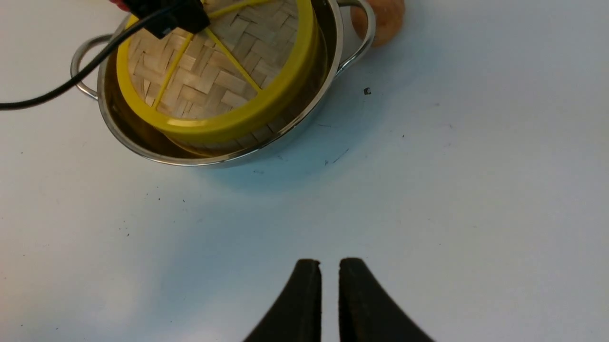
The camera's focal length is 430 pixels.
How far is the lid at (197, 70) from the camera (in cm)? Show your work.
True span ≈ 19.9 cm
Edge pixels: (117, 70), (309, 70)
Apparent span = 309 - 117 = 192 px
Depth = focal length · true span / apparent span = 430 · 19.9 / 192 = 44.6 cm
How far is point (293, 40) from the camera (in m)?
0.411
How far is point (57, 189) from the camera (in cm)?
51.5
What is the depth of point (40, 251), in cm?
49.1
